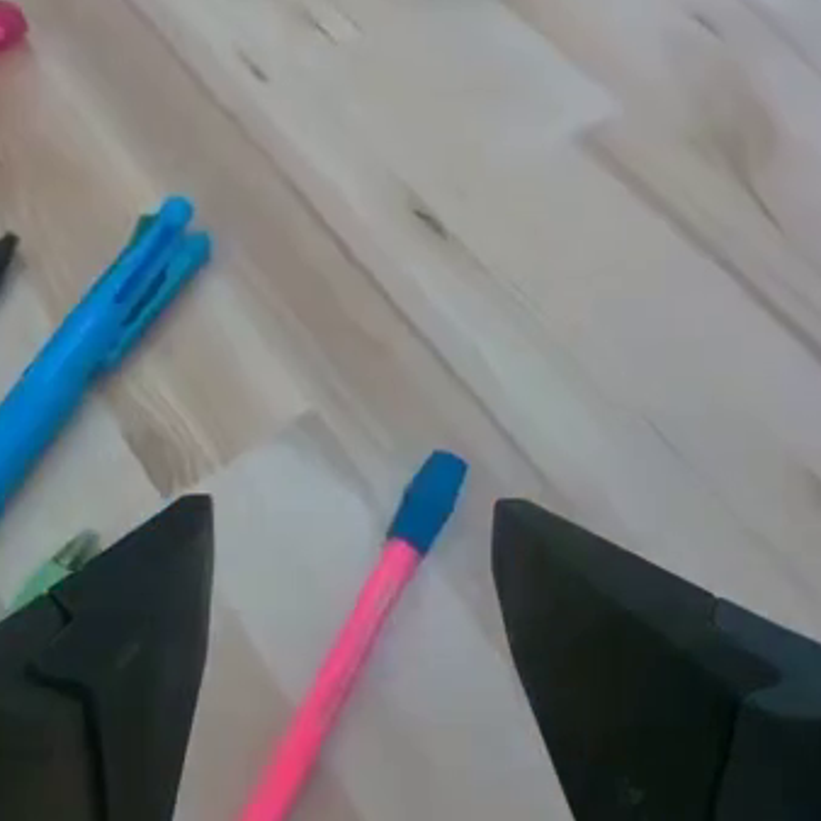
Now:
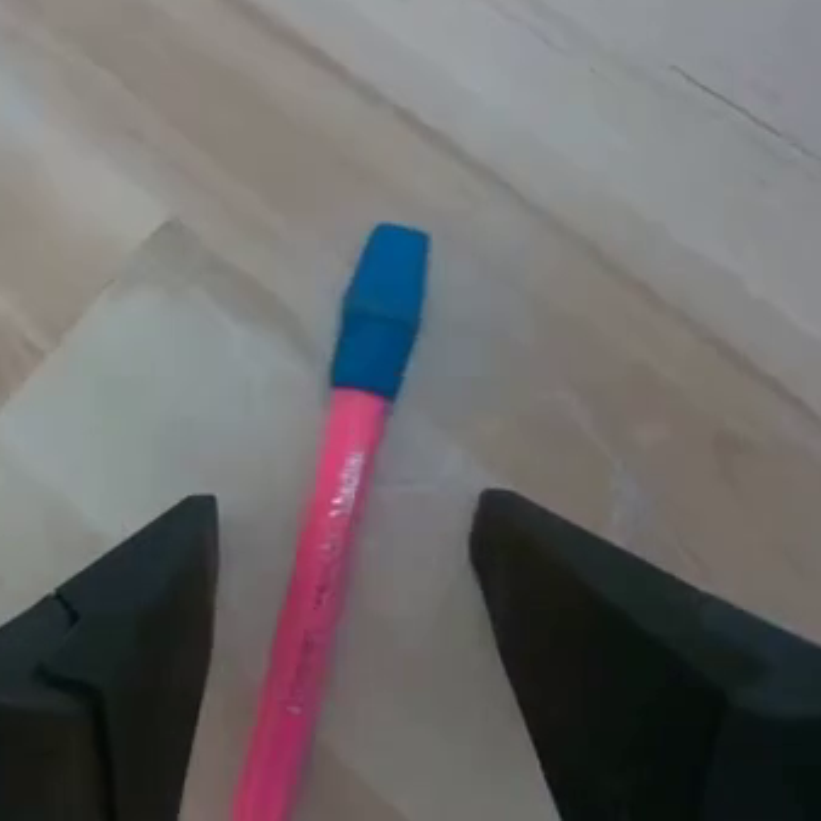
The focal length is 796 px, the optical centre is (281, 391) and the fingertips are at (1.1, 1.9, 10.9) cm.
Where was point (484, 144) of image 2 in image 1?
[510, 421]
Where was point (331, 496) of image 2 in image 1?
[370, 606]
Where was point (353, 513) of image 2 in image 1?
[382, 620]
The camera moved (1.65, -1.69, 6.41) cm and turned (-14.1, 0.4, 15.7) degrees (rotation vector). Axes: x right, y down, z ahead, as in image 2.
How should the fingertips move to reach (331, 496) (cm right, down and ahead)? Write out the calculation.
Match in image 1: (370, 606)
Lens distortion: small
Without the rotation = (370, 606) rotated by (14.1, -0.4, -15.7) degrees = (389, 377)
Parallax in y = 377 - 496 = -119 px
Pixels from centre = 377 - 391 = -14 px
Depth = (focal length · move down - pixels from centre · move ahead) / parallax = (796 · (-1.69) - (-14) · 6.41) / (-119) = (-1345.24 - (-89.74)) / (-119) = -1255.5 / (-119) = 10.6 cm
Right of the camera = (x - centre x) · depth / focal length = (331 - 281) · 10.6 / 796 = 0.7 cm
Down from the camera = (y - centre y) · depth / focal length = (496 - 391) · 10.6 / 796 = 1.4 cm
Offset = (right, down, depth) - fingertips = (0.7, 1.4, 10.6) - (1.1, 1.9, 10.9) = (-0.4, -0.5, -0.3) cm
Would closing now pinch that exact spot? yes
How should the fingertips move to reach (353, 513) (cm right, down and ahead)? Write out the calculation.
Match in image 1: (382, 620)
Lens distortion: small
Without the rotation = (382, 620) rotated by (14.1, -0.4, -15.7) degrees = (403, 387)
Parallax in y = 387 - 513 = -126 px
Pixels from centre = 387 - 391 = -4 px
Depth = (focal length · move down - pixels from centre · move ahead) / parallax = (796 · (-1.69) - (-4) · 6.41) / (-126) = (-1345.24 - (-25.64)) / (-126) = -1319.6 / (-126) = 10.5 cm
Right of the camera = (x - centre x) · depth / focal length = (353 - 281) · 10.5 / 796 = 0.9 cm
Down from the camera = (y - centre y) · depth / focal length = (513 - 391) · 10.5 / 796 = 1.6 cm
Offset = (right, down, depth) - fingertips = (0.9, 1.6, 10.5) - (1.1, 1.9, 10.9) = (-0.2, -0.3, -0.4) cm
Would closing now pinch that exact spot? yes
